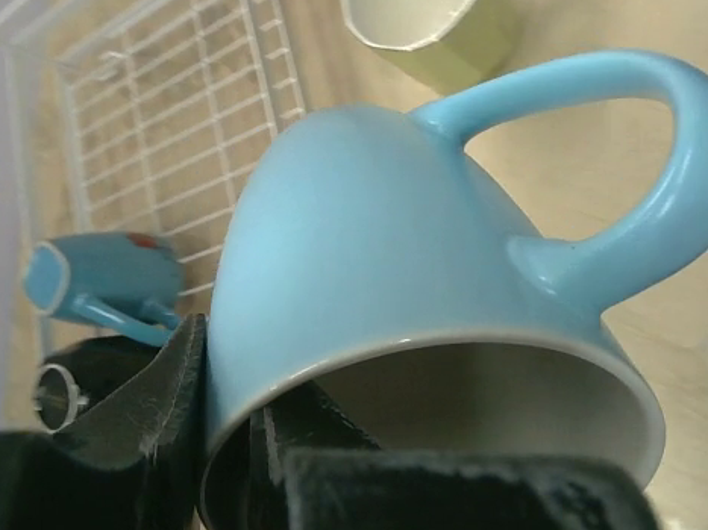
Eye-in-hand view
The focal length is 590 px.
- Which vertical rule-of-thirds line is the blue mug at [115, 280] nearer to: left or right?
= left
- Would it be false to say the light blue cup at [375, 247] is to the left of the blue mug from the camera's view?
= yes
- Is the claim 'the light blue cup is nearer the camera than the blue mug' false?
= no
